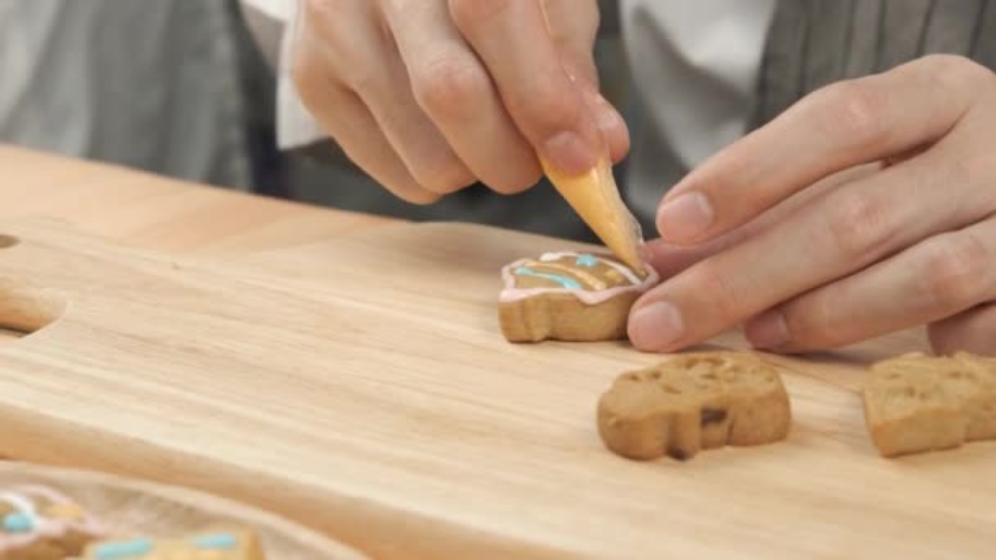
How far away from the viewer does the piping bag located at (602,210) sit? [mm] ~583 millimetres
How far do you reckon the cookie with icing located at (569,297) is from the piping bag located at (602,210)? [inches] ~1.3 inches
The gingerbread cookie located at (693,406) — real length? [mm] ~48 millimetres
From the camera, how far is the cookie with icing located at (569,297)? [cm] ~56.7 centimetres
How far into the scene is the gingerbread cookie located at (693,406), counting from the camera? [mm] ~498 millimetres
